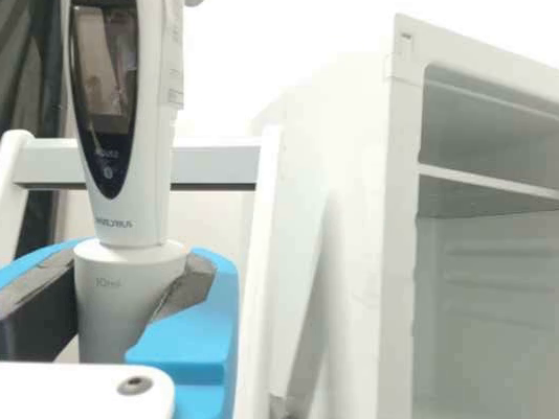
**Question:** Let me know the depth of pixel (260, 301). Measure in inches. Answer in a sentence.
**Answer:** Pixel (260, 301) sits 14.5in from the camera.

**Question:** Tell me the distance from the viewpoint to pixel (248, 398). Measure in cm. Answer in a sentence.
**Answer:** The z-distance from the camera to pixel (248, 398) is 34.0cm.

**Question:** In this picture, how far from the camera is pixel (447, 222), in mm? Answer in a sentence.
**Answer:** The depth of pixel (447, 222) is 708mm.

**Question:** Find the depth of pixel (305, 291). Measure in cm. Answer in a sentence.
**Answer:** From where the picture was taken, pixel (305, 291) is about 47.4cm away.

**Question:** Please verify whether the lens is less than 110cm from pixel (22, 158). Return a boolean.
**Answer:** true

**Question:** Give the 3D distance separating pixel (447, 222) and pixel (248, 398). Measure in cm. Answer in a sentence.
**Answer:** The estimated distance from pixel (248, 398) to pixel (447, 222) is 48.1cm.

